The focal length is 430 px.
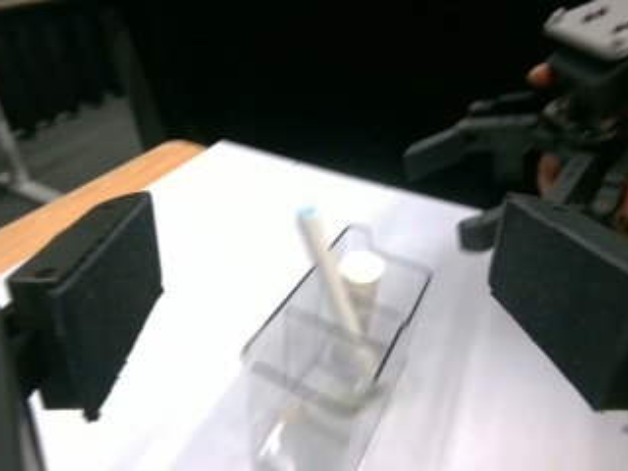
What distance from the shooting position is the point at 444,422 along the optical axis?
11.37 inches

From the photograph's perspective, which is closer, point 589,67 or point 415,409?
point 589,67

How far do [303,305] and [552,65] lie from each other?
19.9 cm

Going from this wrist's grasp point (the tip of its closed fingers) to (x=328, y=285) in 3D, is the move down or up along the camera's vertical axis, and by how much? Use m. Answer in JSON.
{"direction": "down", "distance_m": 0.027}

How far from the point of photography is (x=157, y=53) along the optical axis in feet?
4.293

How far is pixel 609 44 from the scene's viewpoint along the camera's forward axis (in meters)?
0.215

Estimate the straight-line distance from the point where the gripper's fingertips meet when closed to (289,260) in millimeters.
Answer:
305

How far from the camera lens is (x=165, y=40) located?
130.1cm

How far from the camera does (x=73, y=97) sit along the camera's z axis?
2217 millimetres

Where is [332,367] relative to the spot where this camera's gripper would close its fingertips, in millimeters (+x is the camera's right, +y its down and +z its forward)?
(7, 81, 156)

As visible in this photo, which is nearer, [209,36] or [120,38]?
[209,36]

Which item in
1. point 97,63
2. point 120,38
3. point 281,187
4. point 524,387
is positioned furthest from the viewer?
point 97,63

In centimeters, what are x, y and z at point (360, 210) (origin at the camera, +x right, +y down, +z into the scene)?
(5.2, -2.8, 48.9)

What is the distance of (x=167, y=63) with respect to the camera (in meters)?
1.330

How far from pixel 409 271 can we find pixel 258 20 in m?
0.955

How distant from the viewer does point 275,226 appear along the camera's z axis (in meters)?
0.459

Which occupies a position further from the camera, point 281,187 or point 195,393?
point 281,187

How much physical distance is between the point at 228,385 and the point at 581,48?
0.298m

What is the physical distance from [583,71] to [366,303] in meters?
0.173

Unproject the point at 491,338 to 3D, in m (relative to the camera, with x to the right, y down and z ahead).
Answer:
(0.143, 0.083, 0.349)

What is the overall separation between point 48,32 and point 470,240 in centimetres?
242.4

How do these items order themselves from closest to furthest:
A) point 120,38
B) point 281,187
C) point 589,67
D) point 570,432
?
point 589,67 → point 570,432 → point 281,187 → point 120,38

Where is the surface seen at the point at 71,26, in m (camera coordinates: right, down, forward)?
(-1.221, -1.052, 2.073)

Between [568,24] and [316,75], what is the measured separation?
79.2cm

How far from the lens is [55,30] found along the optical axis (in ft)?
6.596

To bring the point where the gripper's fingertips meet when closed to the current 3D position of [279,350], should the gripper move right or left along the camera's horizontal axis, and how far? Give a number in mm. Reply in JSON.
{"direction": "left", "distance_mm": 24}

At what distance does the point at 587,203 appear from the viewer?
0.240m
